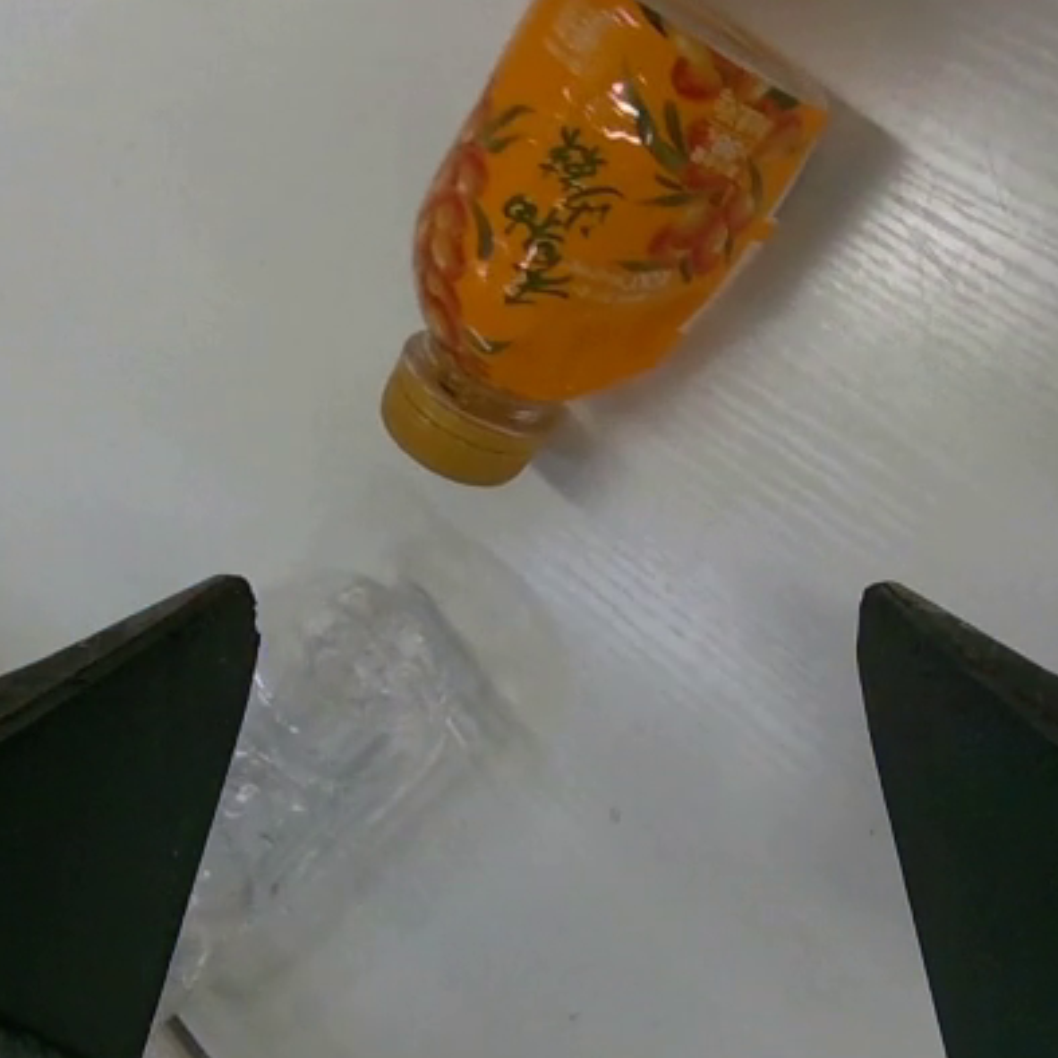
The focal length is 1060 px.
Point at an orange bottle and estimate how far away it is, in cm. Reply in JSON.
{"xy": [632, 146], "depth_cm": 19.7}
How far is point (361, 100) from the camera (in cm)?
30.4
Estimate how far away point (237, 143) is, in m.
0.333
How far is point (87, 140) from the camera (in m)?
0.373
